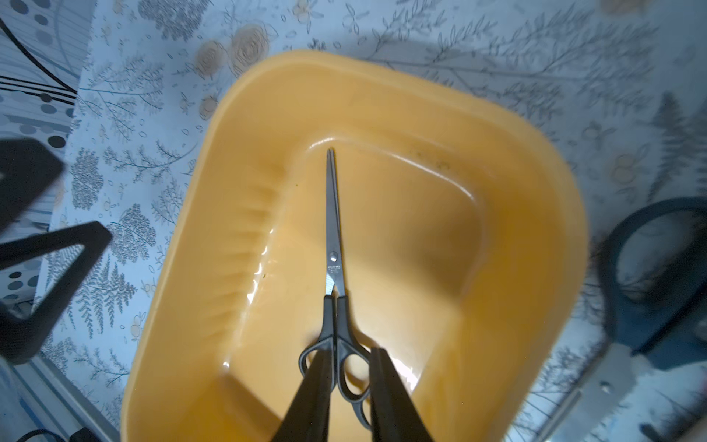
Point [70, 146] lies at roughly 0.275 metres from the camera.
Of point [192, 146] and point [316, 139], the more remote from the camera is point [192, 146].
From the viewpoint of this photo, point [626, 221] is 0.118 metres away.
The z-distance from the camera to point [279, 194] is 0.177 metres.
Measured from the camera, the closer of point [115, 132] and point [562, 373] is point [562, 373].
